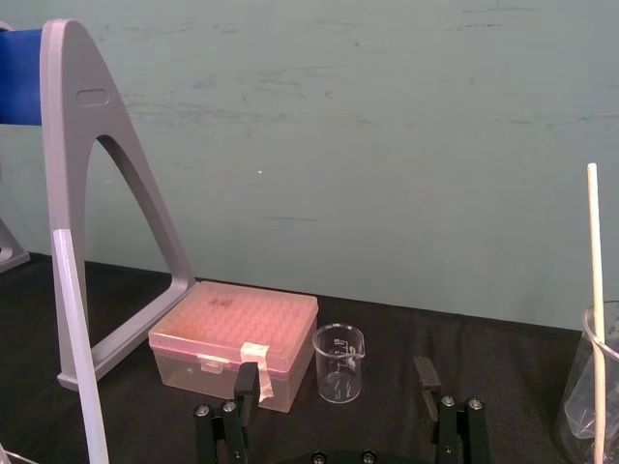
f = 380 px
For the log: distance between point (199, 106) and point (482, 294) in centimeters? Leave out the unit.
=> 60.0
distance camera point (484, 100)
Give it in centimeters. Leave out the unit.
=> 54.8
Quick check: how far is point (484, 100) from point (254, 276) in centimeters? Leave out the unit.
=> 52.4
